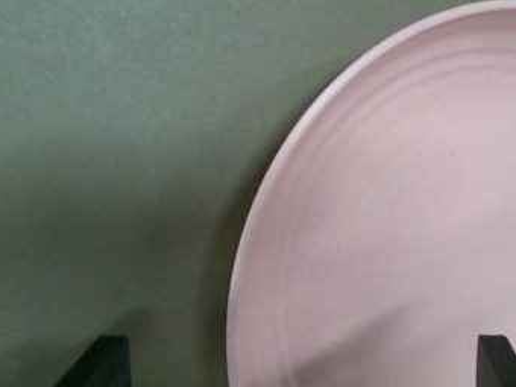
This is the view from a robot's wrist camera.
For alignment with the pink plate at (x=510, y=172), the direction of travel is right.
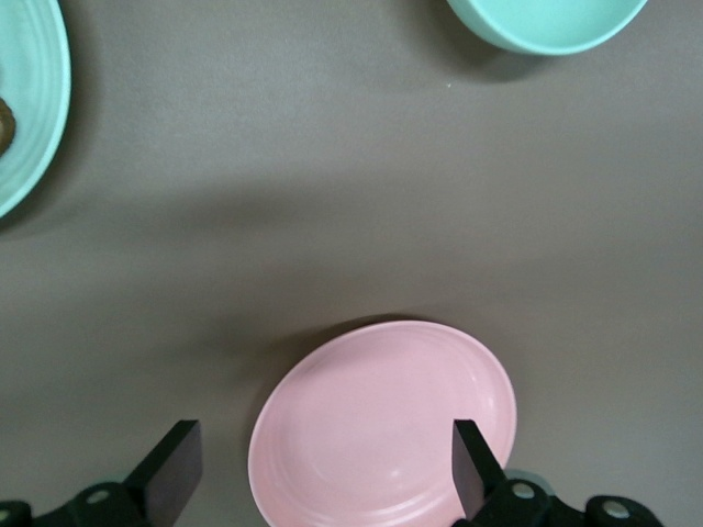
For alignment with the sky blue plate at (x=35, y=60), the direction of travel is left.
